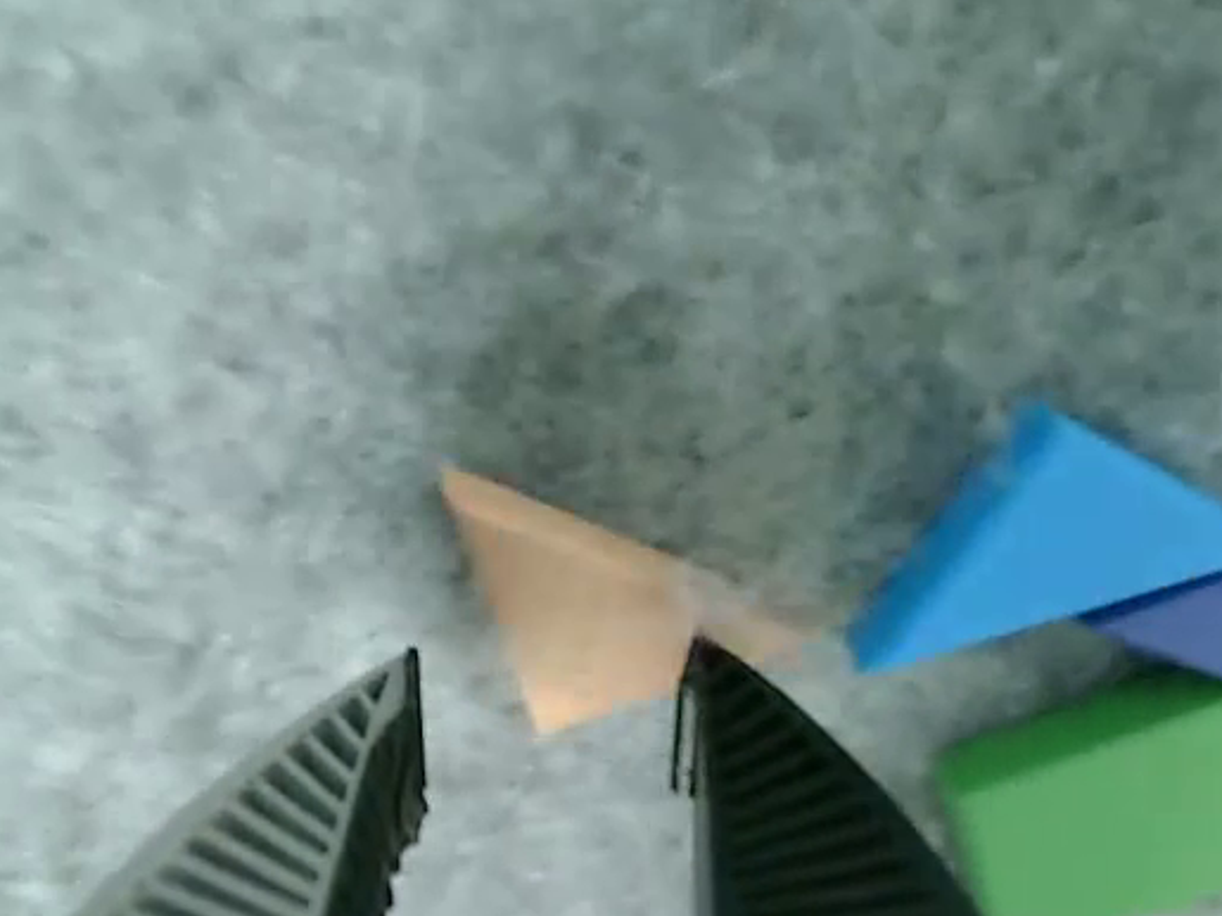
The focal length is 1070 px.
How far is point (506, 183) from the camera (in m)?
0.100
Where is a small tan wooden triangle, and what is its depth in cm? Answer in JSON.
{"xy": [601, 613], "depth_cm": 11.9}
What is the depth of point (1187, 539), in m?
0.113
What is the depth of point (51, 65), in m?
0.090
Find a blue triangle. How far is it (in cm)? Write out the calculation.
Location: (1066, 525)
Endpoints: (1015, 422), (1074, 615)
Apparent size = sqrt((1074 - 1015)^2 + (615 - 422)^2) = 202 px
Real size: about 2.2 cm
Distance from the camera = focal length * real size / apparent size = 1070 * 2.2 / 202 = 11.7 cm
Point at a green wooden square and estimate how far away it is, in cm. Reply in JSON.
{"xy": [1102, 810], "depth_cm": 13.0}
